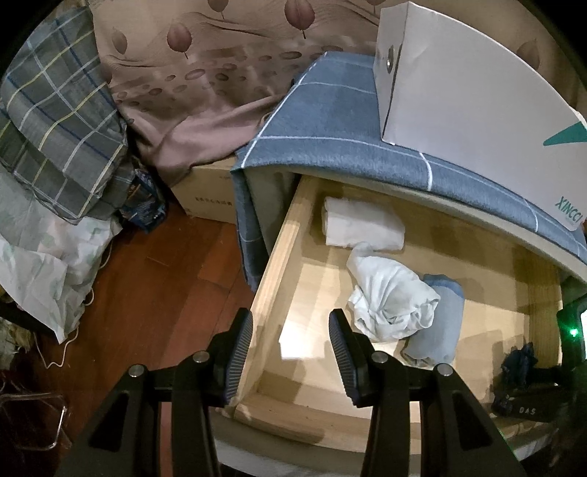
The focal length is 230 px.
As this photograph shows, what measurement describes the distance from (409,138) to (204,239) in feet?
2.084

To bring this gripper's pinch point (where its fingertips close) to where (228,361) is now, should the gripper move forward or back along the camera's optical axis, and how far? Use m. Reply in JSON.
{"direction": "back", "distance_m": 0.057}

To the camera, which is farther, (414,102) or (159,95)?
(159,95)

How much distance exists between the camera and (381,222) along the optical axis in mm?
232

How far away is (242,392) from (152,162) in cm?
66.3

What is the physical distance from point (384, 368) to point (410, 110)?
15.5 cm

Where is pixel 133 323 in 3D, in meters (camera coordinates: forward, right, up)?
(0.545, -0.480, -0.220)

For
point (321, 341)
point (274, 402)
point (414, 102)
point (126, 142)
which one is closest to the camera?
point (414, 102)

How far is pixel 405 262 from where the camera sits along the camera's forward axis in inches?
9.85

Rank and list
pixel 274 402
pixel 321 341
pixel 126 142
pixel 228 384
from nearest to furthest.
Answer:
pixel 228 384, pixel 274 402, pixel 321 341, pixel 126 142

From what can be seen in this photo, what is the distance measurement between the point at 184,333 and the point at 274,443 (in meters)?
0.514

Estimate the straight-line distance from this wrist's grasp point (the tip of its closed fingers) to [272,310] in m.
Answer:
0.044

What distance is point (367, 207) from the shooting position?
0.237 m

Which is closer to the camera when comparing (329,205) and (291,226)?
(291,226)

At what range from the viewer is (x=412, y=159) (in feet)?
0.426

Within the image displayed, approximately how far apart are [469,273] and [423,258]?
0.263 feet

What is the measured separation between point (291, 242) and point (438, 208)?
0.121m

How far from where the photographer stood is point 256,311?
6.41 inches

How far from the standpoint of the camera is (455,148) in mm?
124

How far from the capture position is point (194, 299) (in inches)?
22.65

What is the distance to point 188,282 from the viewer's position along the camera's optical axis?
60.0 cm

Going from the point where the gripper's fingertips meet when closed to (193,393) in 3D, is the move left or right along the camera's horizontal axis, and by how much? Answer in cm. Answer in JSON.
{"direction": "left", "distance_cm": 2.9}

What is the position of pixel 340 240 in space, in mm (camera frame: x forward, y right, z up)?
(242, 55, 12)

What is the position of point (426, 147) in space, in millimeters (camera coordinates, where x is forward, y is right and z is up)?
(136, 104, 80)

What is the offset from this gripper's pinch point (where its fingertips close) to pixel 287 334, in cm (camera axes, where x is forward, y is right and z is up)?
(9.2, -0.2, -5.0)

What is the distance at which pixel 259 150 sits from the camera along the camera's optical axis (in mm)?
148

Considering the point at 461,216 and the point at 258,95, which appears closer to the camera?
the point at 461,216
